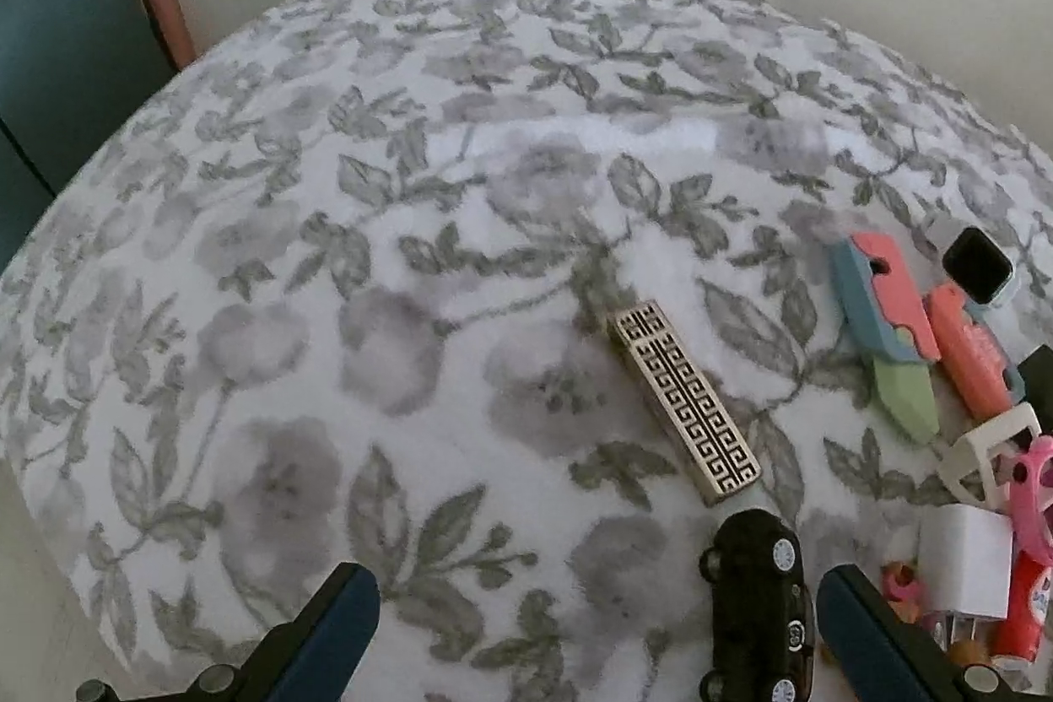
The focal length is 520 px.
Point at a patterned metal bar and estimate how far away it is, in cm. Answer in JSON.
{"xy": [684, 404], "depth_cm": 18.3}
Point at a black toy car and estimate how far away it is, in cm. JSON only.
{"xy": [758, 622], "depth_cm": 14.4}
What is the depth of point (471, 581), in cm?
17.1
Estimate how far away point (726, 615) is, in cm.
16.0
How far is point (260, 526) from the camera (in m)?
0.172
